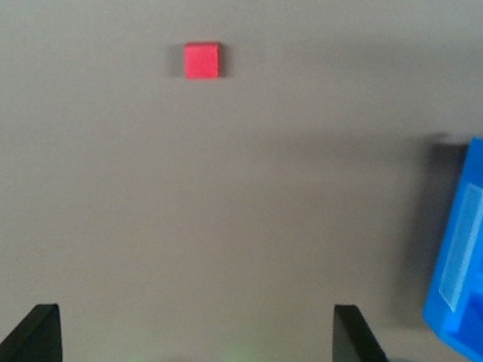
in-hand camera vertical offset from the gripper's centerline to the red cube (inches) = 5.7 up
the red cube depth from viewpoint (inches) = 19.1
